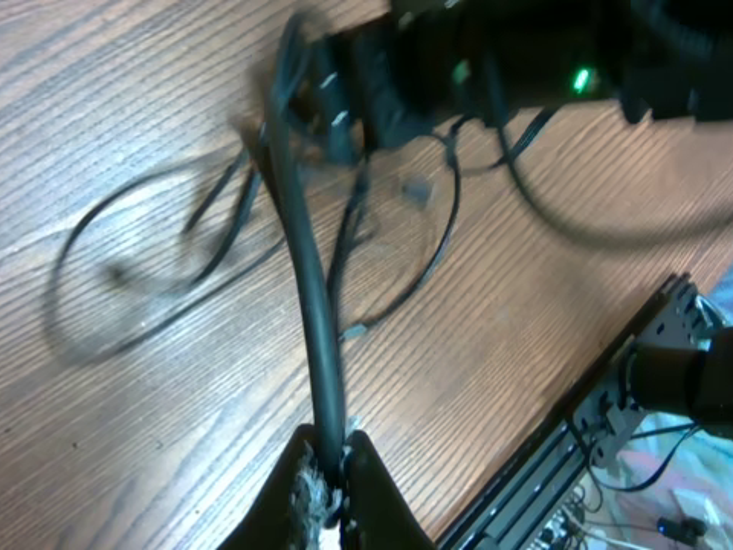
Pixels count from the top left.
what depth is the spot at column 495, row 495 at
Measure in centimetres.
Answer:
43.4 centimetres.
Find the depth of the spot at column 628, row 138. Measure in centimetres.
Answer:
57.7 centimetres.
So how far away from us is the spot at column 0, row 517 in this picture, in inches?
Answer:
10.9 inches.
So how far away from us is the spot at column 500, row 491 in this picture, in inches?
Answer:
17.2 inches.
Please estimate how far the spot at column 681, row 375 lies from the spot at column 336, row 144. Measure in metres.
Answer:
0.363 metres.
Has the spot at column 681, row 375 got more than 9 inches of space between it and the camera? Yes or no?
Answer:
Yes.
